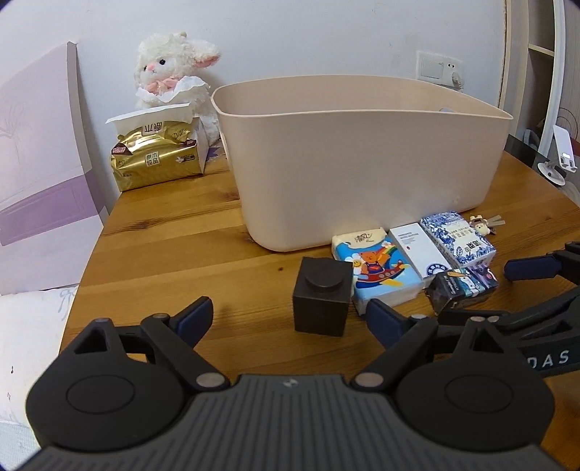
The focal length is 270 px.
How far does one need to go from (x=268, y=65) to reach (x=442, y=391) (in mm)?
596

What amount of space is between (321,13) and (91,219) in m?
0.658

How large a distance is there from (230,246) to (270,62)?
445mm

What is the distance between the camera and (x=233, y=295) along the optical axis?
0.199 metres

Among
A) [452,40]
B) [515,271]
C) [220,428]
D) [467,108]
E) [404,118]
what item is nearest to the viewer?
[220,428]

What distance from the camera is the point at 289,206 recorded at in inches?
7.43

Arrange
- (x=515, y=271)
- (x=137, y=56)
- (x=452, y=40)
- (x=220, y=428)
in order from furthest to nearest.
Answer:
(x=452, y=40) > (x=137, y=56) > (x=515, y=271) > (x=220, y=428)

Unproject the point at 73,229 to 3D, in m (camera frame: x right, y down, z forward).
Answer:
(-0.487, -0.017, 0.461)

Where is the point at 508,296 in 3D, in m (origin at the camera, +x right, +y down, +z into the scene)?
(0.186, 0.051, 0.173)

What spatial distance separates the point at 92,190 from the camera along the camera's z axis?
45.4 cm

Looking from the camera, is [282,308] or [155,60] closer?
[282,308]

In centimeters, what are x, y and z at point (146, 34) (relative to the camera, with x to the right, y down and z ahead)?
(-29.1, -40.7, 37.1)

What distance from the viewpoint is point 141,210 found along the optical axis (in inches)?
11.95

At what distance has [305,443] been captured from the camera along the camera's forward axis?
0.040m

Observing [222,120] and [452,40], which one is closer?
[222,120]

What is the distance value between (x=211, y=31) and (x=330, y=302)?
55.1 cm

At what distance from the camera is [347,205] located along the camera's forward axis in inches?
7.75

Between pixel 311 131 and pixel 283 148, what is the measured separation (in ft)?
0.065

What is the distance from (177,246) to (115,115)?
441mm

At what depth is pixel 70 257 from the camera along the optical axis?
0.491m

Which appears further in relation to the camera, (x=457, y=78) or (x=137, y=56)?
(x=457, y=78)

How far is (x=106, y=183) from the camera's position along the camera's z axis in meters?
0.517

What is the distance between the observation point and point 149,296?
0.199m
